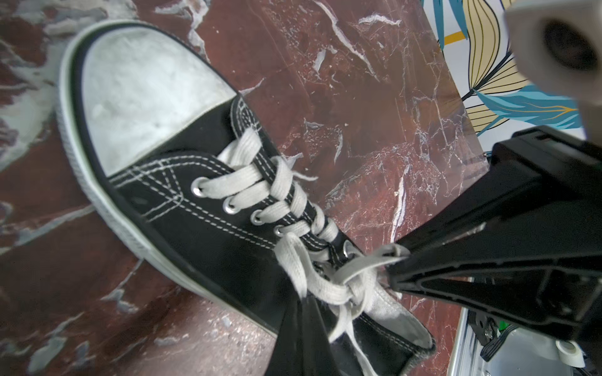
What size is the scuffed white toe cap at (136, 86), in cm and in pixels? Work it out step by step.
Physical size ≈ 5.3 cm
Endpoints: (85, 120), (190, 51)
Size in pixels = sqrt((190 - 85)^2 + (120 - 51)^2) = 126 px
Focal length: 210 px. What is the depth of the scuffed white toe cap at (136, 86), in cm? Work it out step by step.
Distance = focal length * physical size / size in pixels = 210 * 5.3 / 126 = 8.8 cm
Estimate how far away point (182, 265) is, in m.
0.100
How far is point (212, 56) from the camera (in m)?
0.151
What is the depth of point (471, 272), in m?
0.093
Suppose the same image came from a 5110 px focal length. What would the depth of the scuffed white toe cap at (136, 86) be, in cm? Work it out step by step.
Distance = focal length * physical size / size in pixels = 5110 * 5.3 / 126 = 214.9 cm
